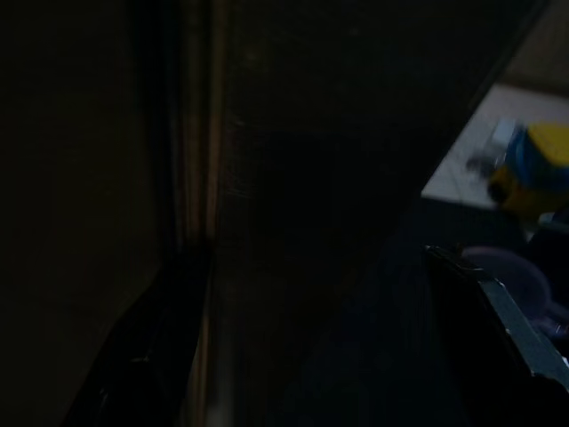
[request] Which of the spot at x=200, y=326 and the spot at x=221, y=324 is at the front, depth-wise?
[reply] Closer: the spot at x=200, y=326
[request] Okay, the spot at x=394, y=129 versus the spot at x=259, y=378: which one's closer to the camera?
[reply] the spot at x=394, y=129
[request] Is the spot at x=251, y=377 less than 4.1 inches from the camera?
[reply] no
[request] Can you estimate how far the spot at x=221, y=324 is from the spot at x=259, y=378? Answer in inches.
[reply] Roughly 2.1 inches.
